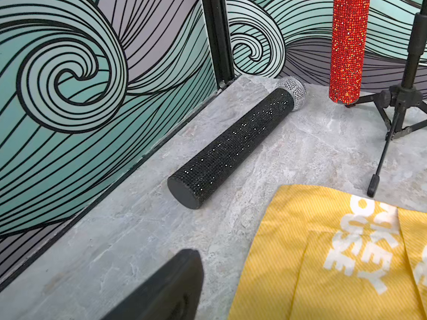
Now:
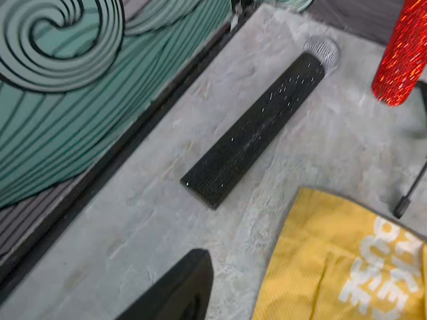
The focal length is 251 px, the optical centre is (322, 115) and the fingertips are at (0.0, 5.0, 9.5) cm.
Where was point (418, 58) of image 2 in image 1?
[354, 60]
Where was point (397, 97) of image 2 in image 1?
[348, 95]
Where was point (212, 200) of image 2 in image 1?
[198, 194]
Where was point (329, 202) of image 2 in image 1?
[306, 189]
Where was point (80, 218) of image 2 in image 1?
[69, 233]
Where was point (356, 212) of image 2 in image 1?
[332, 194]
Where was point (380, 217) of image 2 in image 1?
[354, 195]
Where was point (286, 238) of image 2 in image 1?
[267, 221]
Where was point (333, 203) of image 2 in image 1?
[310, 189]
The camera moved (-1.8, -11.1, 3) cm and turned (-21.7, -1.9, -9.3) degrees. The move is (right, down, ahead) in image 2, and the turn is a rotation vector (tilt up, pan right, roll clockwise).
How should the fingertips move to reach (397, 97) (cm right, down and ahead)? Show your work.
Match in image 1: (348, 95)
Lens distortion: small
Without the rotation = (348, 95) rotated by (21.7, 1.9, 9.3) degrees = (371, -3)
Parallax in y = -3 - 97 = -100 px
Pixels from centre = -3 - 115 = -118 px
Depth = (focal length * move down - pixels from centre * move ahead) / parallax = (251 * (-11.1) - (-118) * 3) / (-100) = (-2786.1 - (-354)) / (-100) = -2432.1 / (-100) = 24.3 cm
Right of the camera = (x - centre x) * depth / focal length = (397 - 322) * 24.3 / 251 = 7.3 cm
Down from the camera = (y - centre y) * depth / focal length = (97 - 115) * 24.3 / 251 = -1.7 cm
From the fingertips = (right, down, depth) - fingertips = (7.3, -1.7, 24.3) - (0.0, 5.0, 9.5) = (7.3, -6.7, 14.8) cm
Between the fingers? no
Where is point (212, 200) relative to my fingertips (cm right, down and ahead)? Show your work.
Match in image 1: (198, 194)
Lens distortion: small
Without the rotation = (198, 194) rotated by (21.7, 1.9, 9.3) degrees = (209, 77)
Parallax in y = 77 - 200 = -123 px
Pixels from centre = 77 - 115 = -38 px
Depth = (focal length * move down - pixels from centre * move ahead) / parallax = (251 * (-11.1) - (-38) * 3) / (-123) = (-2786.1 - (-114)) / (-123) = -2672.1 / (-123) = 21.7 cm
Right of the camera ≈ -9.5 cm
Down from the camera ≈ 6.9 cm
From the fingertips = (right, down, depth) - fingertips = (-9.5, 6.9, 21.7) - (0.0, 5.0, 9.5) = (-9.5, 1.9, 12.2) cm
Between the fingers? no
